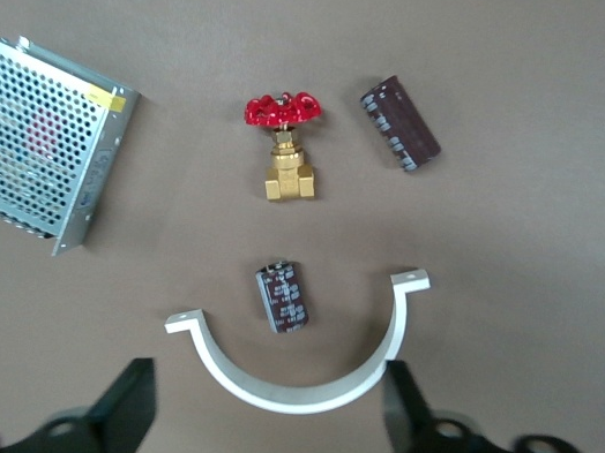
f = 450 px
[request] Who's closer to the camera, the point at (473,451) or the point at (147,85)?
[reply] The point at (473,451)
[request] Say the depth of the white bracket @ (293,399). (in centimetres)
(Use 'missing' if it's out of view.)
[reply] 35.2 centimeters
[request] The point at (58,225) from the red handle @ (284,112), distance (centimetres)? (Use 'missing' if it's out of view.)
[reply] 18.1 centimeters
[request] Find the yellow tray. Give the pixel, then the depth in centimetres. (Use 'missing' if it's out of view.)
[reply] missing
